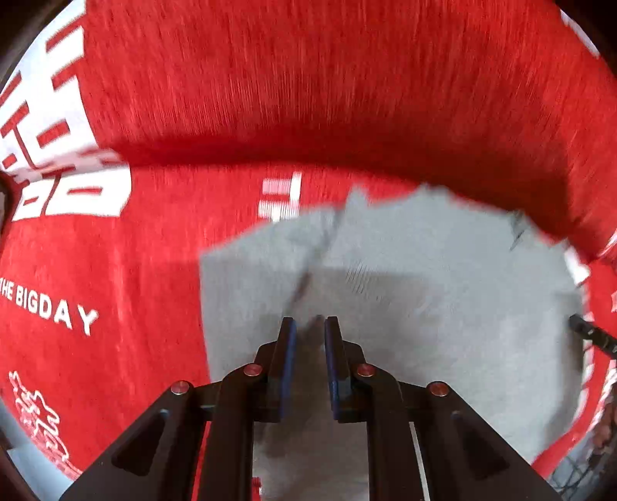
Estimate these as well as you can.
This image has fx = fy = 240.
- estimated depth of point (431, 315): 15.6 centimeters
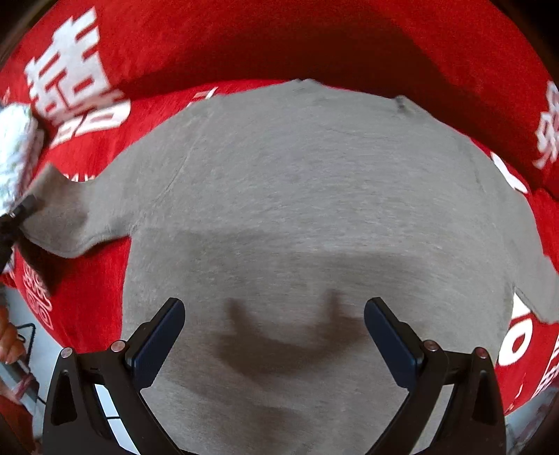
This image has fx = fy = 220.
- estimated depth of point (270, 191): 17.9 centimeters
